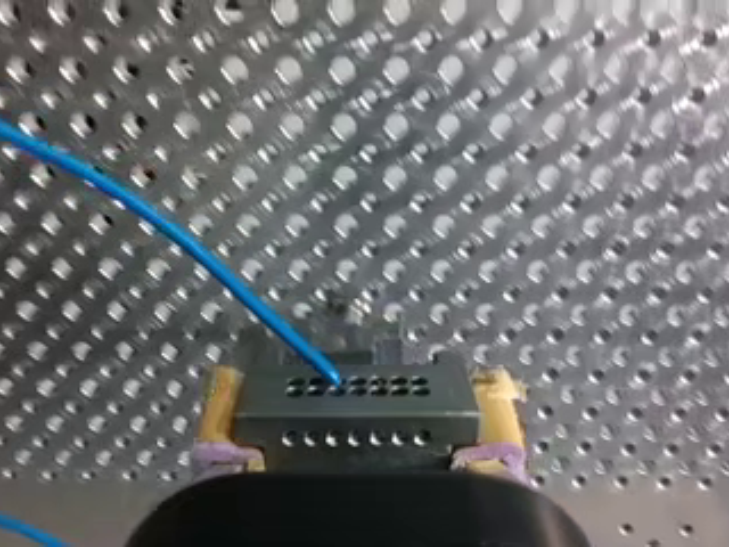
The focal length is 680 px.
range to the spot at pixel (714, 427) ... 31.8 cm
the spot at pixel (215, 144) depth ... 26.8 cm
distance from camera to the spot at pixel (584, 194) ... 27.4 cm
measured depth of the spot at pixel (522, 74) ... 25.5 cm
